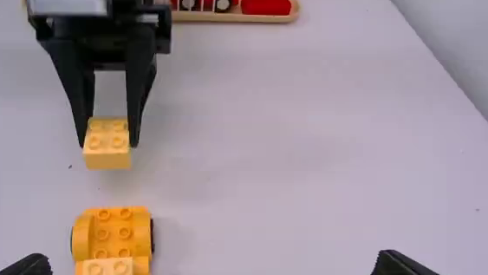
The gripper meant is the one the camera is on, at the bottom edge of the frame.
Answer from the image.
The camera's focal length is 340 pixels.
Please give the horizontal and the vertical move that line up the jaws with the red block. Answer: right by 7.4 centimeters, up by 4.4 centimeters
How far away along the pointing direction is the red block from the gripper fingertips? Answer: about 43.3 centimeters
